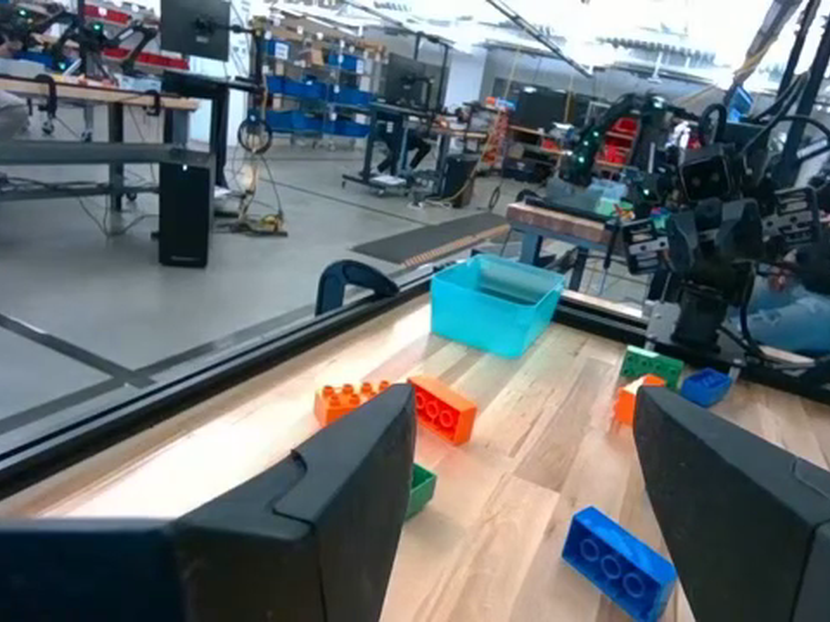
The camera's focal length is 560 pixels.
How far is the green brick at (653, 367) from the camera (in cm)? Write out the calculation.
True size ≈ 6.4 cm
Edges: (625, 360), (680, 375)
Apparent size = √((680 - 625)² + (375 - 360)²) = 57 px
Depth = focal length · true size / apparent size = 560 · 6.4 / 57 = 62.9 cm
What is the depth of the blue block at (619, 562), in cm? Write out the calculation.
True size ≈ 3.7 cm
Edges: (599, 588), (637, 541)
Apparent size = √((637 - 599)² + (588 - 541)²) = 60 px
Depth = focal length · true size / apparent size = 560 · 3.7 / 60 = 34.5 cm
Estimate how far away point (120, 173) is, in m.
3.625
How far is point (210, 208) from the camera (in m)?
3.235
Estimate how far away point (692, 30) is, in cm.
433.4
